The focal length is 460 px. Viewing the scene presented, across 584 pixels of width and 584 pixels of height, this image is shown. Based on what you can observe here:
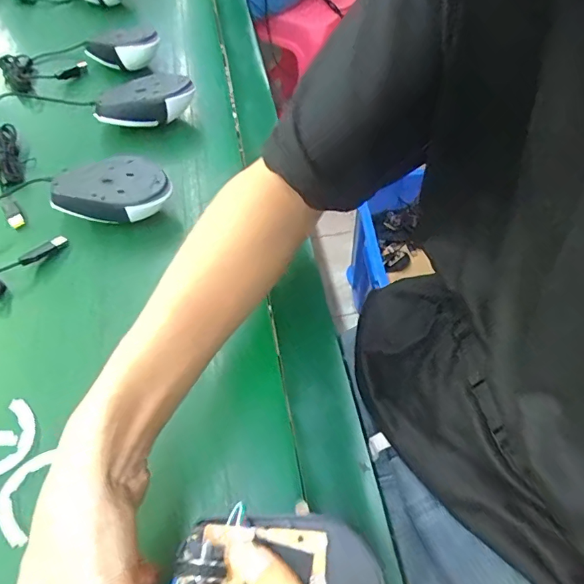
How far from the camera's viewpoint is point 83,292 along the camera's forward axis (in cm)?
44.3

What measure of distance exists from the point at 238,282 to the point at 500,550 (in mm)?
263

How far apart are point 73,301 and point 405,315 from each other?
318mm

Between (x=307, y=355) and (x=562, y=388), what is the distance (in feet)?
0.611

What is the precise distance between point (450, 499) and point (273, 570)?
157 mm

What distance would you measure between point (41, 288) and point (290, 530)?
328 millimetres

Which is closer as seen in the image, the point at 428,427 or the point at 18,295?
the point at 428,427

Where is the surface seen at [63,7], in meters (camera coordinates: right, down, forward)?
(-0.388, -0.483, 0.780)

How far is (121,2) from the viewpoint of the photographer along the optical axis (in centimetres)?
77.3

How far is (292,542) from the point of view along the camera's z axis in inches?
10.00

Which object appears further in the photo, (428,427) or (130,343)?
(428,427)

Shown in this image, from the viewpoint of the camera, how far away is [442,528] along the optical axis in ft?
1.118

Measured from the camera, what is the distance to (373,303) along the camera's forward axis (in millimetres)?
484

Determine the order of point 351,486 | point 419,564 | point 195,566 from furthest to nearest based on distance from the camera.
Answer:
point 419,564 > point 351,486 > point 195,566

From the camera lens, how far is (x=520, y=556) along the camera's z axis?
31.8 cm

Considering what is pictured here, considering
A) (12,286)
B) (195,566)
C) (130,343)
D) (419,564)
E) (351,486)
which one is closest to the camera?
(195,566)

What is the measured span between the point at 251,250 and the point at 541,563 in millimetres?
290

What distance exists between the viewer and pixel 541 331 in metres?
0.266

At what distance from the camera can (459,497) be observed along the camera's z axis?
12.85 inches

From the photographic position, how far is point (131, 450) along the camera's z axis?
0.242m

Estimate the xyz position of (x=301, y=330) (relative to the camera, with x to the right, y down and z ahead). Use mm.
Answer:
(8, 33, 399)

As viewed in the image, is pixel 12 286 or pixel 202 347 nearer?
pixel 202 347

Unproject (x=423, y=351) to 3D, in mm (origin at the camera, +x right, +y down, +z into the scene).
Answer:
(118, 54, 412)
